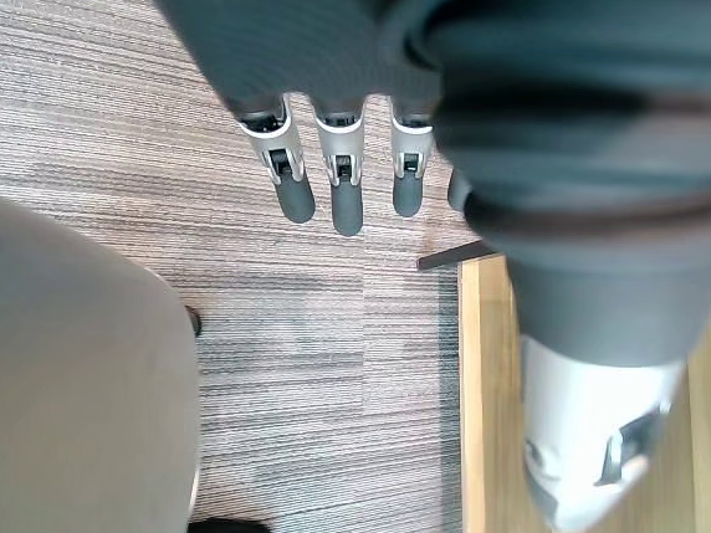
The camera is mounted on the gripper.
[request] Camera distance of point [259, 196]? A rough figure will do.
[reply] Approximately 56 cm.
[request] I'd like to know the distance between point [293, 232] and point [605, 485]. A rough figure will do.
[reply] Approximately 54 cm.
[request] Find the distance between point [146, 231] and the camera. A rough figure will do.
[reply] Approximately 51 cm.
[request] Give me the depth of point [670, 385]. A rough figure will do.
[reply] Approximately 6 cm.
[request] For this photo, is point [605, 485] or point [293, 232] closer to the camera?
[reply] Point [605, 485].
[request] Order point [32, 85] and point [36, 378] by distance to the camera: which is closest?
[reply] Point [36, 378].
